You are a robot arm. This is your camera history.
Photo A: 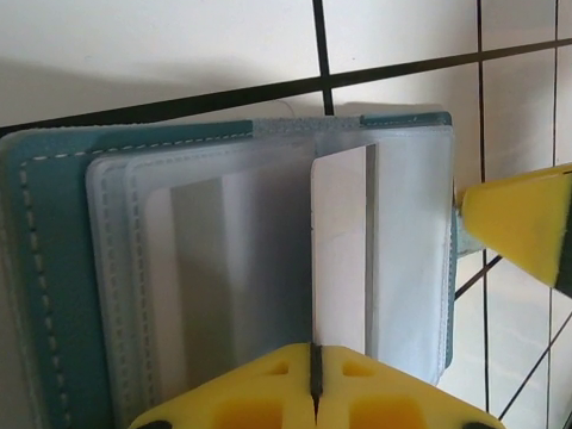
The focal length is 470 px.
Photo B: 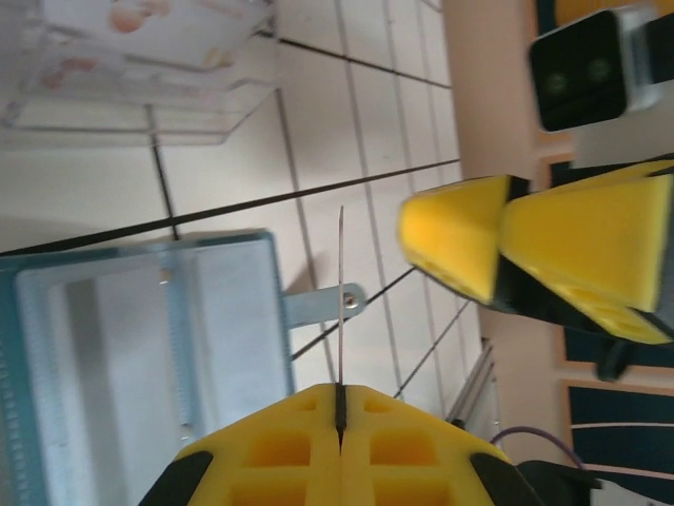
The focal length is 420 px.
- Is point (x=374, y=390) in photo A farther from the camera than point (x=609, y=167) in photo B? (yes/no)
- No.
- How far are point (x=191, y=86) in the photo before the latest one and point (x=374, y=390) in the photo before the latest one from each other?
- 71 mm.
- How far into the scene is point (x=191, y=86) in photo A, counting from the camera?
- 102 mm.
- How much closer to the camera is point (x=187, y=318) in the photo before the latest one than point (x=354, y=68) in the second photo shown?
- 265 mm.
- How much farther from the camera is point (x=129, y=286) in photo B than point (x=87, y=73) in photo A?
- 67 mm.
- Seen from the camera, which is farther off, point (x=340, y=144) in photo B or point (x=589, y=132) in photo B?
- Point (x=340, y=144) in photo B.
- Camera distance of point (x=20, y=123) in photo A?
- 81 mm.
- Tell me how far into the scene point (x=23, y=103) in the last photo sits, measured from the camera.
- 142 mm.
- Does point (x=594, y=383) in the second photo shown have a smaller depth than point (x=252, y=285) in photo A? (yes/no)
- No.
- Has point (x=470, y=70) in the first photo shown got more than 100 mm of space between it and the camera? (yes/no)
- Yes.
